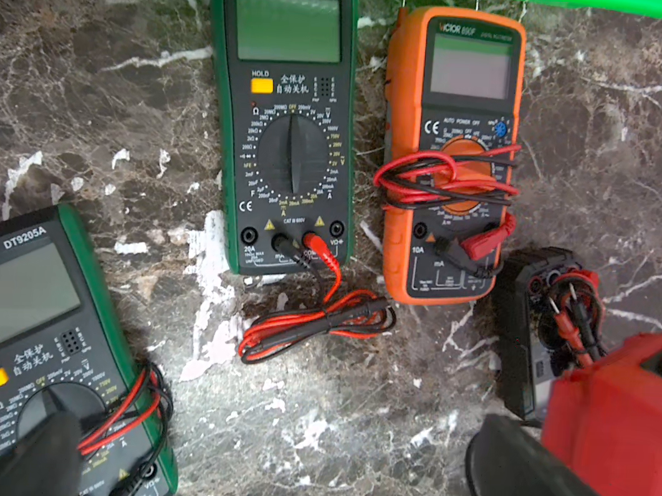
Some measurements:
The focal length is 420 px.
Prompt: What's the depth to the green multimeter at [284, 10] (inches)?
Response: Roughly 9.5 in.

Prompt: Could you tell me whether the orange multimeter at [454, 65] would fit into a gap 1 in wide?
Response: No.

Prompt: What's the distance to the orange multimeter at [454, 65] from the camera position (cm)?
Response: Roughly 25.3 cm.

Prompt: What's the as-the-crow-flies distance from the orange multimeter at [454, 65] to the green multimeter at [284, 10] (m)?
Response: Roughly 0.107 m.

